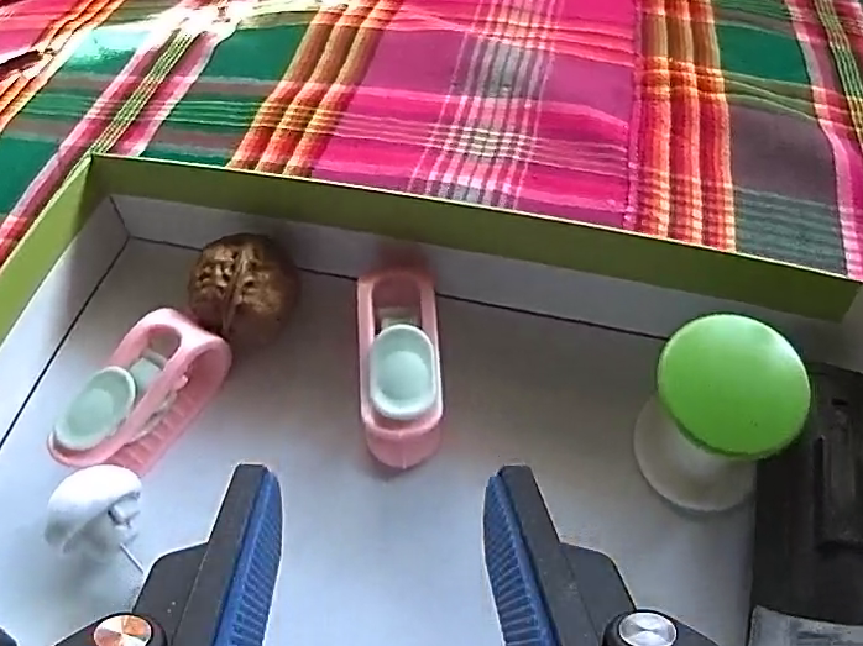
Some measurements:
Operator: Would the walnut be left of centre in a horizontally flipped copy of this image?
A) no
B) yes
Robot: A)
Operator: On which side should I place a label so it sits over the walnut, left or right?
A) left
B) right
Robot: A)
